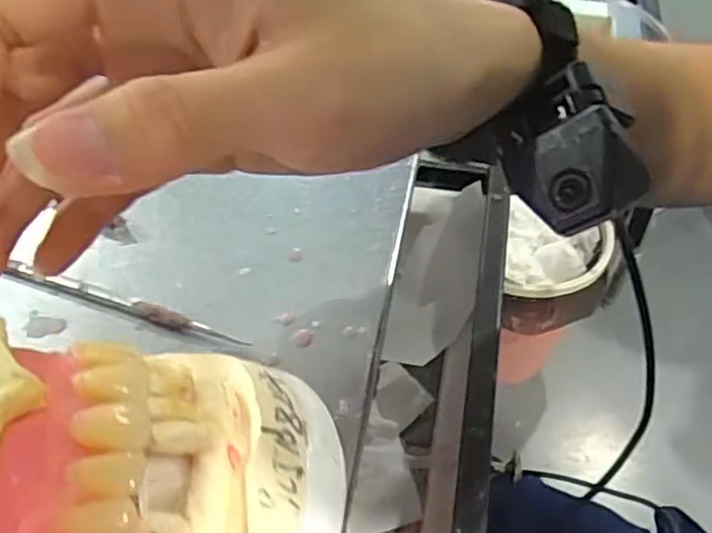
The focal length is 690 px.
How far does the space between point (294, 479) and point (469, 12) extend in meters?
0.141

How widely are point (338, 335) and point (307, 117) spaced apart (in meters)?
0.130

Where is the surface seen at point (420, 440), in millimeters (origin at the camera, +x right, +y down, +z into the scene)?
(42, 110, 425)

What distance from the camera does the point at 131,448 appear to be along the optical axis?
0.109 metres

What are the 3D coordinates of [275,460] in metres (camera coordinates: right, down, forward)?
(-0.014, 0.035, 0.121)

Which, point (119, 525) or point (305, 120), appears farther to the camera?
point (305, 120)

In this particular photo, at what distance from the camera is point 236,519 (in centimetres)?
12.0

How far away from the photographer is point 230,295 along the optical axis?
0.931ft

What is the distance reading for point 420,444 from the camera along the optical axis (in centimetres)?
42.4

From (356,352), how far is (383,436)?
146 millimetres

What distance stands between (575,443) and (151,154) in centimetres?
119.2

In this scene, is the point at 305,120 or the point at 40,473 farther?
the point at 305,120

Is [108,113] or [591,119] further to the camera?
[591,119]

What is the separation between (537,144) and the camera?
0.195 metres

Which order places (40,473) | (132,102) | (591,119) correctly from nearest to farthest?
(40,473) → (132,102) → (591,119)

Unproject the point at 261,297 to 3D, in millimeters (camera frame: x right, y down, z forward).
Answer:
(-38, 13, 285)

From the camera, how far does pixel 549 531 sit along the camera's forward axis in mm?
476

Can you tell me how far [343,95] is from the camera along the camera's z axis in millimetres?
158

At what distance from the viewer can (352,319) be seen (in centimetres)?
27.6

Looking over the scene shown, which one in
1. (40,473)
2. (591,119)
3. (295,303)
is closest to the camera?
(40,473)

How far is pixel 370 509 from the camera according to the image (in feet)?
1.228

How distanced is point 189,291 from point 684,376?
1.325m

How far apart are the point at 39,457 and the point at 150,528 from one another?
2.0cm
